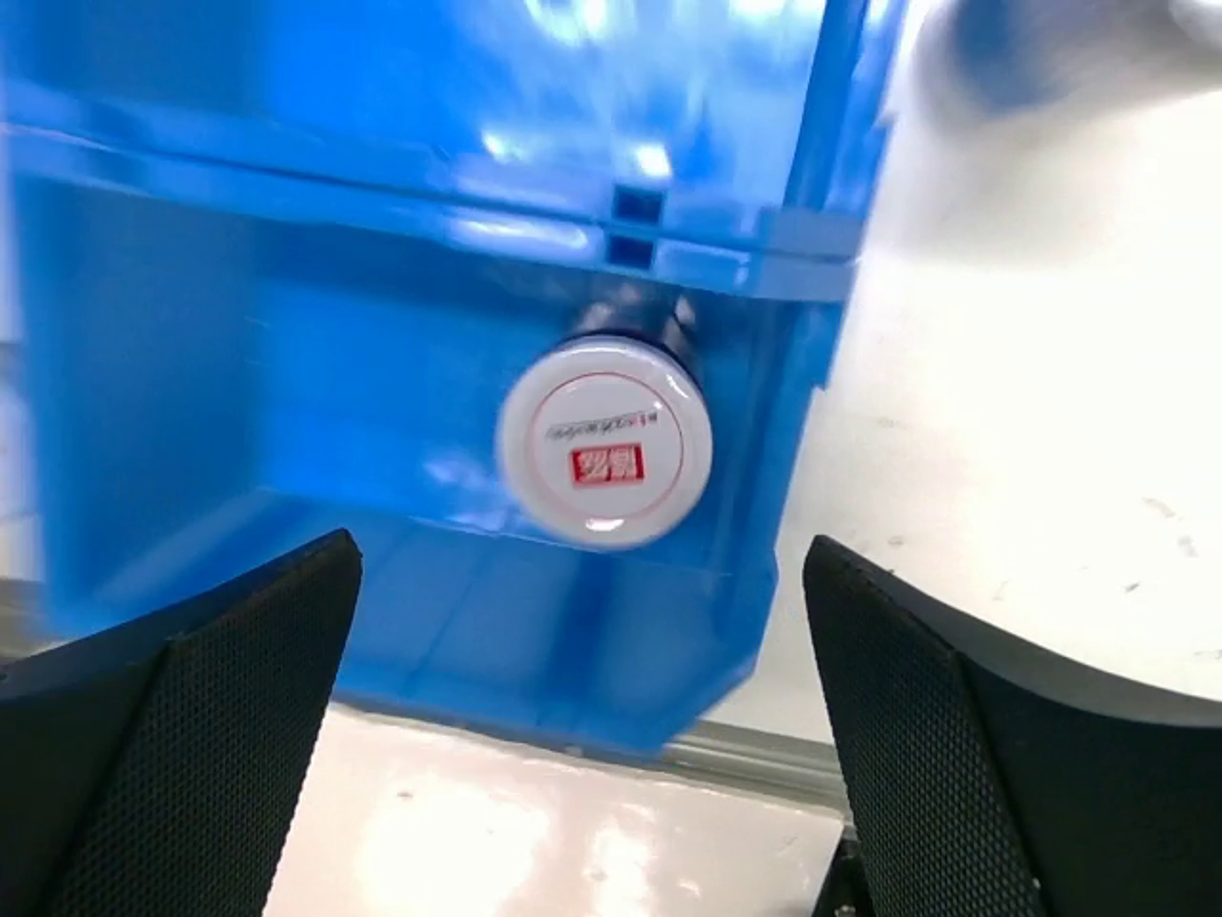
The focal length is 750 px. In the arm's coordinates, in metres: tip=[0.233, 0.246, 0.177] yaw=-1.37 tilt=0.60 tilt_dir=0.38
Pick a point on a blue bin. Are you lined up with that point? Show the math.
Blue bin: pixel (298, 304)
Spot straight below the gripper: (620, 457)
Gap right in the image ≈ -0.147 m
Gap up in the image ≈ 0.035 m
Image right, in the arm's axes = (cos(yaw), sin(yaw)) = (cos(-1.37), sin(-1.37)) = (0.199, -0.980)
Image up, in the arm's axes = (-sin(yaw), cos(yaw)) = (0.980, 0.199)
Move = gap right * image right + gap up * image up = -0.147 * (0.199, -0.980) + 0.035 * (0.980, 0.199) = (0.005, 0.151) m
New position = tip + move = (0.233, 0.246) + (0.005, 0.151) = (0.238, 0.397) m
Distance to move = sqrt(0.005^2 + 0.151^2) = 0.151 m
Lined up (within 0.02 m)? 0.151 >= 0.02, so no
